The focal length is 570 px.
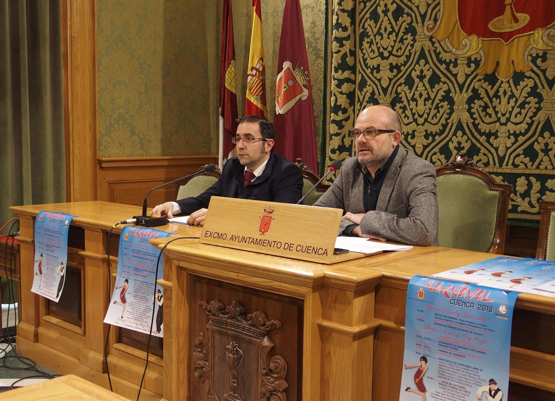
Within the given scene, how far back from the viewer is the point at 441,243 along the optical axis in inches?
110

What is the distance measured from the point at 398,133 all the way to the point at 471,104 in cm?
120

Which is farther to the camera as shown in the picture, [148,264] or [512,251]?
[512,251]

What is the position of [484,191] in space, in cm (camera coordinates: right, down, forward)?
(96, -4, 267)

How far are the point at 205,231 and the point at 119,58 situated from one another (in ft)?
9.69

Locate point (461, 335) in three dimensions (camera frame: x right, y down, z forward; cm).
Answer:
(44, 32, 137)

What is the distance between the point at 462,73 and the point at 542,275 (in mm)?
2130

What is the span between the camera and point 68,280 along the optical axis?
2.73m

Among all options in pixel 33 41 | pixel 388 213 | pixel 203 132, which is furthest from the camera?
pixel 203 132

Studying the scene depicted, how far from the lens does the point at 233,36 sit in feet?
14.8

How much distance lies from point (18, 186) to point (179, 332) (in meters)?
2.77

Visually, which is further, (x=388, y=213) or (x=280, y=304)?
(x=388, y=213)

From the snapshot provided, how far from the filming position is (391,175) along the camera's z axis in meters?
2.37

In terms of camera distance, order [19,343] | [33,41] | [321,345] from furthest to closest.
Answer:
[33,41] > [19,343] > [321,345]

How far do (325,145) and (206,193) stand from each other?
52.3 inches

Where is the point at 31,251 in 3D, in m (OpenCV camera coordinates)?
(-1.22, 0.25, 2.86)

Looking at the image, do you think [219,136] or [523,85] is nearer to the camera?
[523,85]

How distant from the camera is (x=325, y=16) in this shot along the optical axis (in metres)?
4.11

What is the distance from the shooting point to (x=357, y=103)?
3879 mm

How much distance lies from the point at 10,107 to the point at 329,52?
7.38 feet

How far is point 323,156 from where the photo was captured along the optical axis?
4184mm

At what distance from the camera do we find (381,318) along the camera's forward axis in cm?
157

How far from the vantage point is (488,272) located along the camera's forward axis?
1585mm
